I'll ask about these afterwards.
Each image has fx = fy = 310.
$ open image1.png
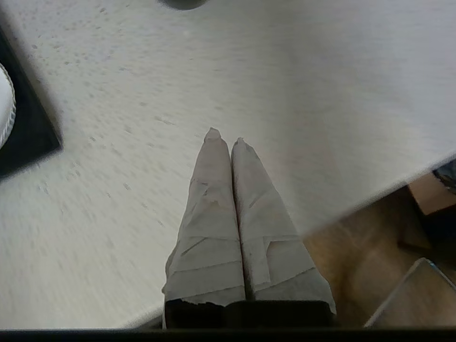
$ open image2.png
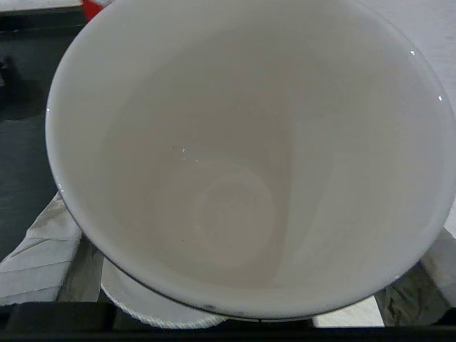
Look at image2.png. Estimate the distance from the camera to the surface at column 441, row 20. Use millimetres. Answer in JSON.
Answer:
{"result_mm": 269}
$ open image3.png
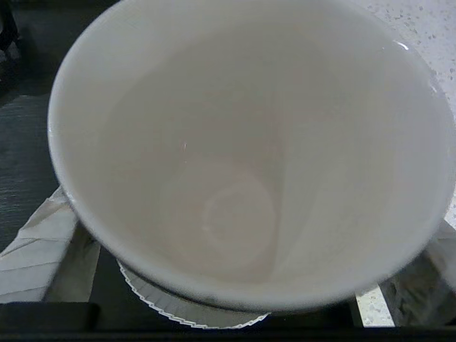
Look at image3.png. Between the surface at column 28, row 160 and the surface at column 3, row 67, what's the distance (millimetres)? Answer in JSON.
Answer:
{"result_mm": 68}
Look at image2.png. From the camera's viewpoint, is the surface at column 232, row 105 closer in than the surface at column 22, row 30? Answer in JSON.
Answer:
{"result": true}
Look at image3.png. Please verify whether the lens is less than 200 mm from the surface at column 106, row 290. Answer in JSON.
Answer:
{"result": true}
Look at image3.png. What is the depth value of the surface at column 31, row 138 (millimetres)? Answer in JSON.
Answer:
{"result_mm": 171}
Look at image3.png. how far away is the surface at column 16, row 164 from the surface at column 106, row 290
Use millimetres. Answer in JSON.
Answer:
{"result_mm": 90}
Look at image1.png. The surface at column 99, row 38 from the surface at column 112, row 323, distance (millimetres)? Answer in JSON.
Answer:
{"result_mm": 232}
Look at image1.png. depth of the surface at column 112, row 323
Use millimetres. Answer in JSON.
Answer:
{"result_mm": 239}
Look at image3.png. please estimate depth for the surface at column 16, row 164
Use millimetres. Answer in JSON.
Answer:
{"result_mm": 165}
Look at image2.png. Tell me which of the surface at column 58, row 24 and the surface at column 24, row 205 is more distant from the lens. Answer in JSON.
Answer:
{"result": "surface at column 58, row 24"}
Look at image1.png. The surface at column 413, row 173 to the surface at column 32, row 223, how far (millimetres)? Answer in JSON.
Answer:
{"result_mm": 333}
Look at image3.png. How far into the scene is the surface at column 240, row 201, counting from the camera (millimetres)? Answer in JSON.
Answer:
{"result_mm": 133}
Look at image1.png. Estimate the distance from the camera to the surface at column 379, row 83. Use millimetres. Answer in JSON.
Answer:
{"result_mm": 287}
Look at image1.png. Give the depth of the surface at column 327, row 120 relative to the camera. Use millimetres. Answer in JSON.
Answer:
{"result_mm": 276}
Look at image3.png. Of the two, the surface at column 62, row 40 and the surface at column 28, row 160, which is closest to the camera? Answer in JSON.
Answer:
{"result": "surface at column 28, row 160"}
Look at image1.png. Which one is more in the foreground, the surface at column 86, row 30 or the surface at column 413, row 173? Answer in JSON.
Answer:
{"result": "surface at column 86, row 30"}
